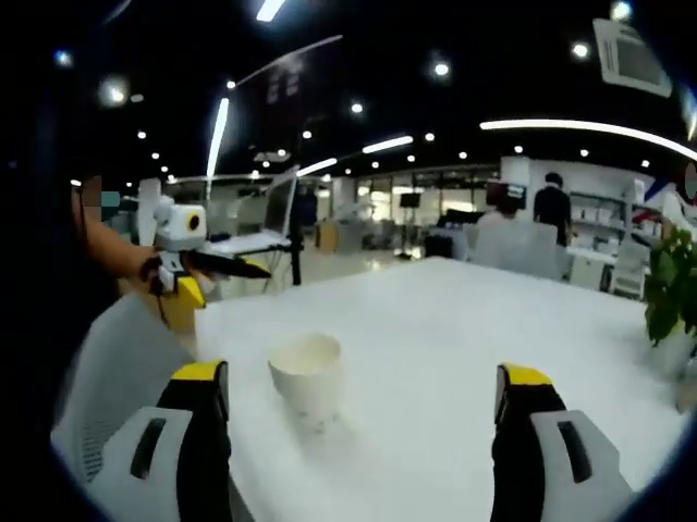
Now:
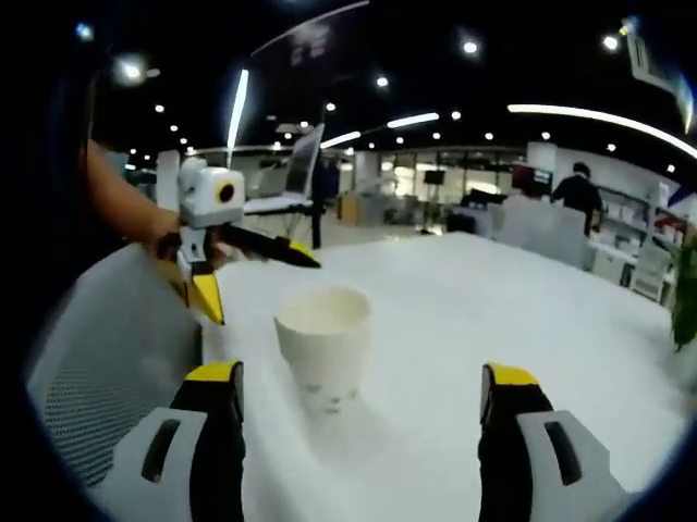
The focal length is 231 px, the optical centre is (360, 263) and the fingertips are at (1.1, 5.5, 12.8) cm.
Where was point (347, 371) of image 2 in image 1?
[327, 400]
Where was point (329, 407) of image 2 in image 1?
[315, 428]
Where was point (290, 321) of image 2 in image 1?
[279, 364]
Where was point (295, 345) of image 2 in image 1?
[285, 382]
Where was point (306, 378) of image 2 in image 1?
[294, 406]
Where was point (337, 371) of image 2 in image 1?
[319, 401]
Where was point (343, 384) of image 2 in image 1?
[325, 410]
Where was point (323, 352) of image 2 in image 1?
[308, 387]
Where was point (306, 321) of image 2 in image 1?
[292, 363]
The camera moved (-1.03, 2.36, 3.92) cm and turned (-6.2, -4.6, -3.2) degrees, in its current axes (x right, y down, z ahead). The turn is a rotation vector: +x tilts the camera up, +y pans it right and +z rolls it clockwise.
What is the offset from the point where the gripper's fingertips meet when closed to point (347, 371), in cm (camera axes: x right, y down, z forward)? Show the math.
Match in image 1: (327, 400)
Lens distortion: too large to triangulate
Estimated depth: about 15.5 cm
Right of the camera: about -0.9 cm
Down from the camera: about 7.9 cm
From the fingertips = (right, down, depth) - fingertips = (-0.9, 7.9, 15.5) - (1.1, 5.5, 12.8) = (-2.0, 2.4, 2.7) cm
Between the fingers? no
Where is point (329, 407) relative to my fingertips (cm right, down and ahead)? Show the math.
Match in image 1: (315, 428)
Lens distortion: too large to triangulate
Estimated depth: about 17.9 cm
Right of the camera: about -2.8 cm
Down from the camera: about 13.0 cm
From the fingertips = (right, down, depth) - fingertips = (-2.8, 13.0, 17.9) - (1.1, 5.5, 12.8) = (-3.9, 7.5, 5.1) cm
Between the fingers? no
